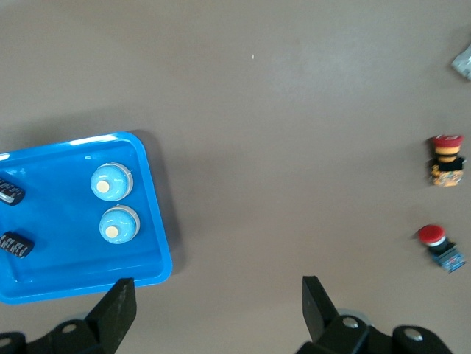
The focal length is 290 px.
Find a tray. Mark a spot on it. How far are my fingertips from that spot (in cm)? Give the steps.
Where the fingertips would meet: pixel (218, 282), depth ≈ 16.4 cm
Tray: pixel (156, 222), depth ≈ 46.5 cm
Ahead = object depth - fingertip depth = 46.5 - 16.4 = 30.1 cm
Right of the fingertips ≈ -12.1 cm
Down from the fingertips ≈ 1.2 cm
Straight-line distance = √(ahead² + right² + down²) = √(30.1² + (-12.1)² + 1.2²) = 32.5 cm
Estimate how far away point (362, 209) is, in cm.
48.2
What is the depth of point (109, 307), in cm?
11.9
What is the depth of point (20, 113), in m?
0.466
